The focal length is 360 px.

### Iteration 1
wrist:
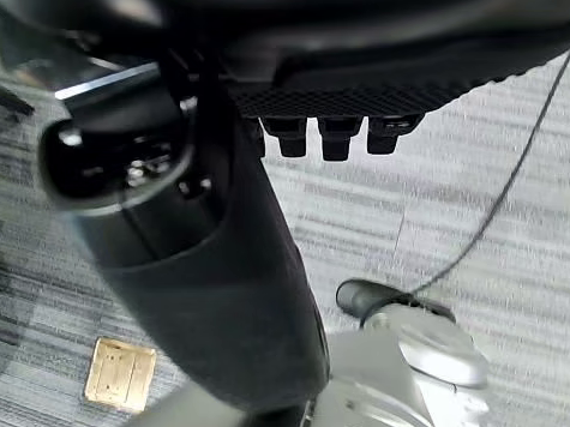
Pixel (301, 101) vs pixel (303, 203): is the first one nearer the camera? Yes.
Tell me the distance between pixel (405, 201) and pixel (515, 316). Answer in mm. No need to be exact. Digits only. 251
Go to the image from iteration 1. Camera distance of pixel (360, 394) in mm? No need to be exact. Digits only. 170

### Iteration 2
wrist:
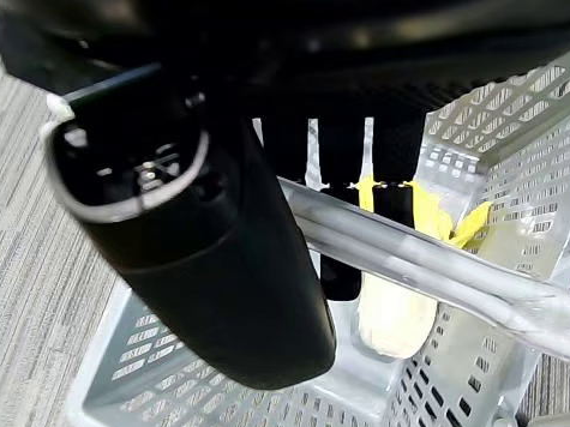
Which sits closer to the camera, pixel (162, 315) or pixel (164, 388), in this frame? pixel (162, 315)

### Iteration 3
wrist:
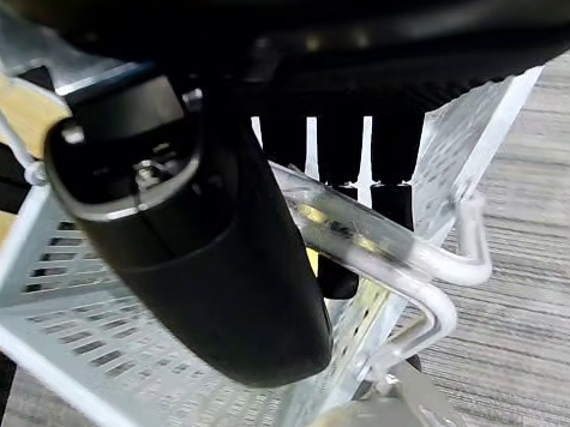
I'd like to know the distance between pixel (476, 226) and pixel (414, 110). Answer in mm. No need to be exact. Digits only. 76
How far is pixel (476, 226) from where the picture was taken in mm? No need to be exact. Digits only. 132

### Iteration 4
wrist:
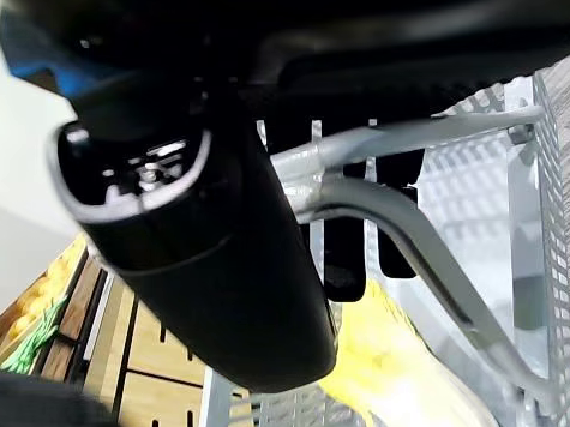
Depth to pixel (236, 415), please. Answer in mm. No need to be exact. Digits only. 323
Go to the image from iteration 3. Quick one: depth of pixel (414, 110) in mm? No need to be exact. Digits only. 77
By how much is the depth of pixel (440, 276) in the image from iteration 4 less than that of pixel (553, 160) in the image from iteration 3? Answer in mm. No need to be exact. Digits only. 455
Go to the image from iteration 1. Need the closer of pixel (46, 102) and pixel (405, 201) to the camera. pixel (405, 201)
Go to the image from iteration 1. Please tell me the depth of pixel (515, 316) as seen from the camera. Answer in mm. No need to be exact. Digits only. 542
